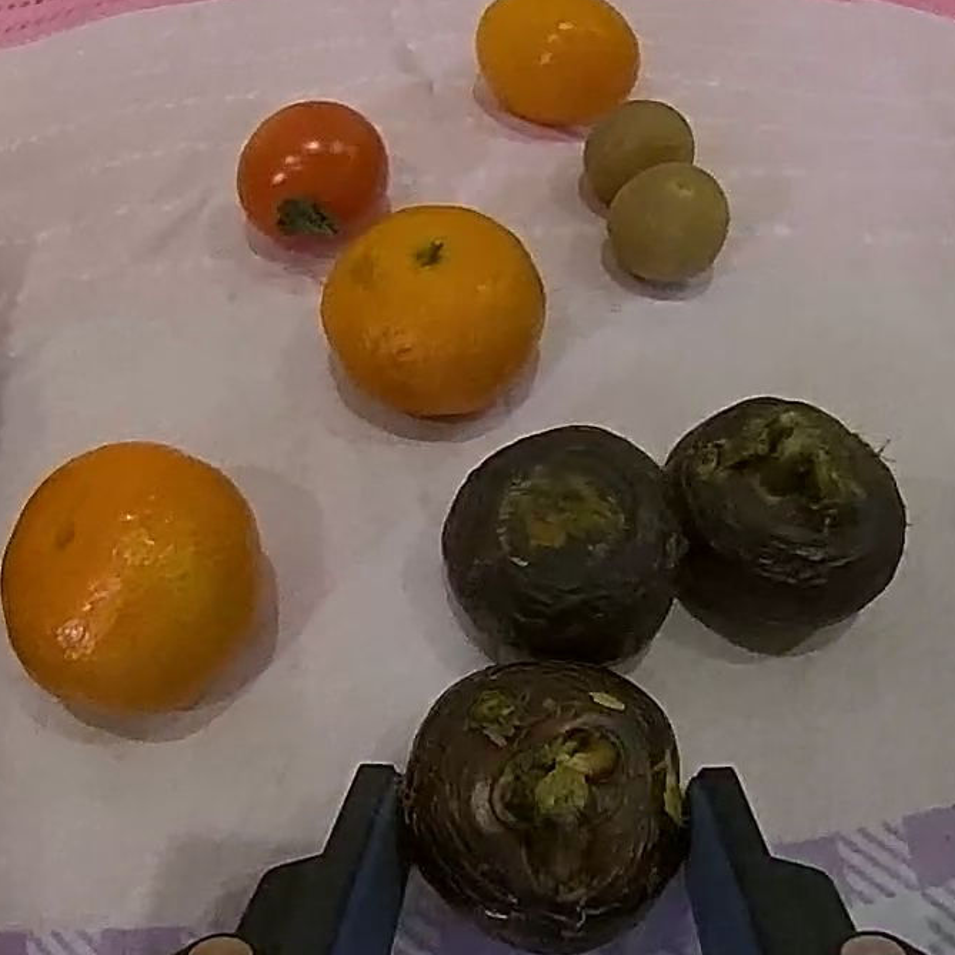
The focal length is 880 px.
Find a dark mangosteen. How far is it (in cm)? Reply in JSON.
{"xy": [541, 784], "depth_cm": 10.4}
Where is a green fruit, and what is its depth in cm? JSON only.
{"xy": [644, 133], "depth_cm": 16.6}
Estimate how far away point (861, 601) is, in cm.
13.0
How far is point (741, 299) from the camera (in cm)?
17.4
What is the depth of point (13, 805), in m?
0.117
